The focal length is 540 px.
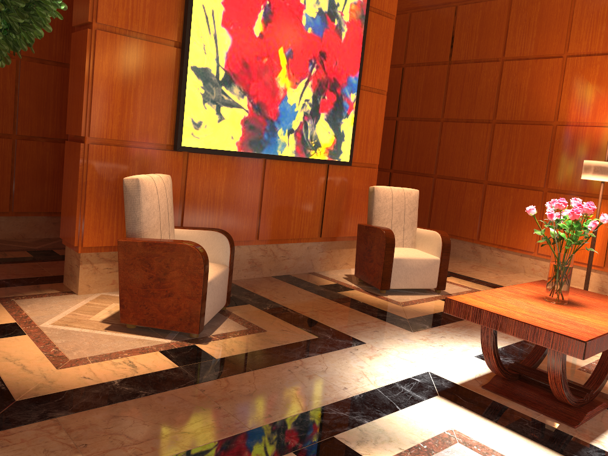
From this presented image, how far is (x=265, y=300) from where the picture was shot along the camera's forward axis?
14.4 ft

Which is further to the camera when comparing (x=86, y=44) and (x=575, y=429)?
(x=86, y=44)

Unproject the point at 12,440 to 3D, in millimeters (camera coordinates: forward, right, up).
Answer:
(2121, -1132, -824)

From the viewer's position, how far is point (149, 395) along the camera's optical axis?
259 cm

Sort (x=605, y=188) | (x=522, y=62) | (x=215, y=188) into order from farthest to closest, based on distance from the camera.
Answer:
(x=522, y=62) > (x=605, y=188) > (x=215, y=188)

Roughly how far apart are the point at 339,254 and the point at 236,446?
3.64 meters

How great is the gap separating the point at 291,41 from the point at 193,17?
985 mm

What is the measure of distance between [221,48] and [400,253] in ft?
7.96

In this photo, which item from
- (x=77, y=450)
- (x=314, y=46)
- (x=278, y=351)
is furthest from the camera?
(x=314, y=46)

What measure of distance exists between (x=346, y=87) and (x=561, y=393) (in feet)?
11.5

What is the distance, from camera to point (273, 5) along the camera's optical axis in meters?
4.55

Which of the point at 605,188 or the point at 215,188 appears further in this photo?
the point at 605,188

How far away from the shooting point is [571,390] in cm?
292

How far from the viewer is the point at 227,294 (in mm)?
3943

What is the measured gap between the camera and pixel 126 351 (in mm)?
3076

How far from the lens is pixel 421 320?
4.26 metres

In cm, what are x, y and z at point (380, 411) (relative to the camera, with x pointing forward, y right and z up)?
(268, 38, -90)

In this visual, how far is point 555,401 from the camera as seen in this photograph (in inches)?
114

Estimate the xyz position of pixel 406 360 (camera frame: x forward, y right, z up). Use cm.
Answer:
(338, 64, -83)

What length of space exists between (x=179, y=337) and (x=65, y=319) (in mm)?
776

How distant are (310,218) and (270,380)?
263cm

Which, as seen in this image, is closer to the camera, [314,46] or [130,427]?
[130,427]

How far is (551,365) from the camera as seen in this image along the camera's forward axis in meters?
2.63
